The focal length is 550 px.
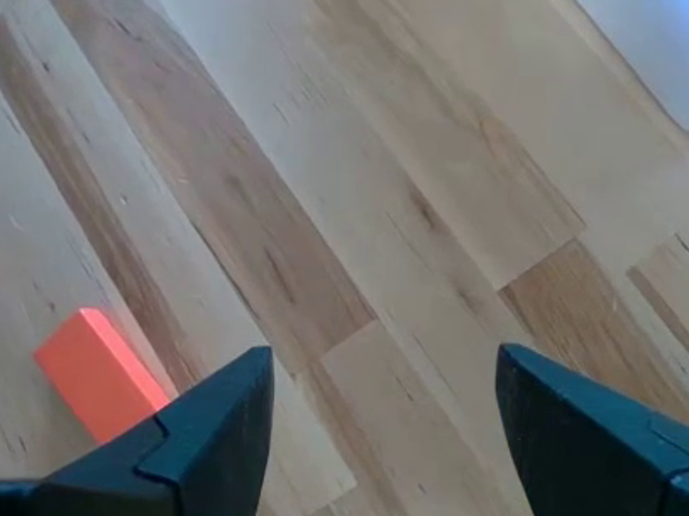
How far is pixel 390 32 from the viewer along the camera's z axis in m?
0.24

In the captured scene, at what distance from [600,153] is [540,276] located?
0.06 metres

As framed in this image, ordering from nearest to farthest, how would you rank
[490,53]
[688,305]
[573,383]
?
[573,383]
[688,305]
[490,53]

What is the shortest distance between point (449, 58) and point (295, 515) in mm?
204

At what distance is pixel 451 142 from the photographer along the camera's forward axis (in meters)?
0.23

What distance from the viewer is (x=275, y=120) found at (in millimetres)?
246

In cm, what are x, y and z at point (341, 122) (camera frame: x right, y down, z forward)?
(-0.1, -5.9, 24.2)

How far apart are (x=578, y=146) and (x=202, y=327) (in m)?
0.18

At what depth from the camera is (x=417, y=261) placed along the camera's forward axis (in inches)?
9.06

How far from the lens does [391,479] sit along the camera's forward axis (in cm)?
21.9

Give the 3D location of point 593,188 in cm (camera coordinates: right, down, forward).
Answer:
(10.2, -2.8, 22.6)

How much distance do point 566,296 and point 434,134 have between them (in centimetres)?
8.7

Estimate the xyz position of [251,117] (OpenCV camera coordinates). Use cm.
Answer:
(-4.2, -6.3, 24.8)

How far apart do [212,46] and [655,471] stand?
24.9cm

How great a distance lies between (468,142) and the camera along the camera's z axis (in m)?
0.23

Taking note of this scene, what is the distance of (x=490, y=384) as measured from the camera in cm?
21.9

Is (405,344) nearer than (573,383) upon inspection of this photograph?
No

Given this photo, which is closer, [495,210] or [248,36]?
[495,210]

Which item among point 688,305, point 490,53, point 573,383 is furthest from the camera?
point 490,53

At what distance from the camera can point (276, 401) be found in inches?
9.00

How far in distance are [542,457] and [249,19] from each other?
23.3cm

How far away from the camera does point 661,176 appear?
223 mm

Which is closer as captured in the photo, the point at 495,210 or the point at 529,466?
the point at 529,466
